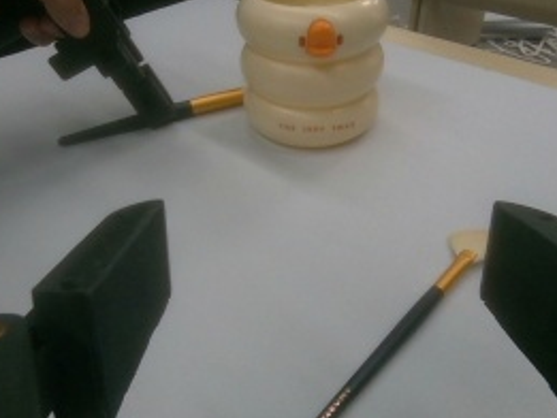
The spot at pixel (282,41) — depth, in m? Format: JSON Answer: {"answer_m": 0.281}
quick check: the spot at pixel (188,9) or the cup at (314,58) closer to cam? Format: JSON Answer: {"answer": "cup at (314,58)"}
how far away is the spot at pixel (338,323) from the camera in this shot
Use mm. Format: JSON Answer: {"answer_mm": 222}
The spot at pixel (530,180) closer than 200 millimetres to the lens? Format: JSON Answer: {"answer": false}
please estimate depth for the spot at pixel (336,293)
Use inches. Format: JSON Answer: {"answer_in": 9.3}
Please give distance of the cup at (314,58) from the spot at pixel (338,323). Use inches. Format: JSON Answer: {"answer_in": 6.3}
